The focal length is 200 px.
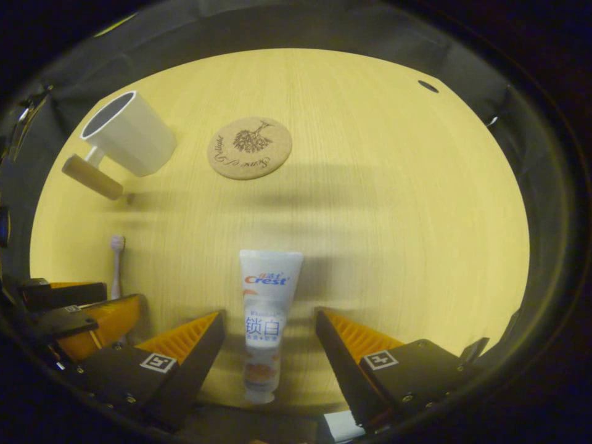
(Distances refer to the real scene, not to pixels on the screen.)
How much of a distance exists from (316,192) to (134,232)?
19.6 cm

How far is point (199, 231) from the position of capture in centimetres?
16.5

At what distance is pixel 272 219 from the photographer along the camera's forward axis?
170 millimetres

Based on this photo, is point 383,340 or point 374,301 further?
point 374,301

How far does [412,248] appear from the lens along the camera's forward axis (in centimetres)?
16.7

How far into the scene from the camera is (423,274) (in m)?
0.161

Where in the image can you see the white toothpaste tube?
(264, 320)

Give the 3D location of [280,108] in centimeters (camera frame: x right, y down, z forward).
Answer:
(-1.4, -16.0, 21.0)

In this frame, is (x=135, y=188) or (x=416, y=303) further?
(x=135, y=188)

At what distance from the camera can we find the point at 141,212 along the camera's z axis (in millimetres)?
168

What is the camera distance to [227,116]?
20.5 cm

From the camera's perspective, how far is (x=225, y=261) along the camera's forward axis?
15.9 centimetres

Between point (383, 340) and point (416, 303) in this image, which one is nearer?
point (383, 340)

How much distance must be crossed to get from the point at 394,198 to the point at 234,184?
0.157 meters

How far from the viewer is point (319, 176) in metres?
0.183

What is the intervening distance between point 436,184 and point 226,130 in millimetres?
254

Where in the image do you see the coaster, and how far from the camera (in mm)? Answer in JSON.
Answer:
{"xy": [249, 148], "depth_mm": 187}

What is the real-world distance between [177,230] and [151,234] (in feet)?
0.113

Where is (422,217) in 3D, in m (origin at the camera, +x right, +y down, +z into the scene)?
(0.132, -0.006, 0.176)
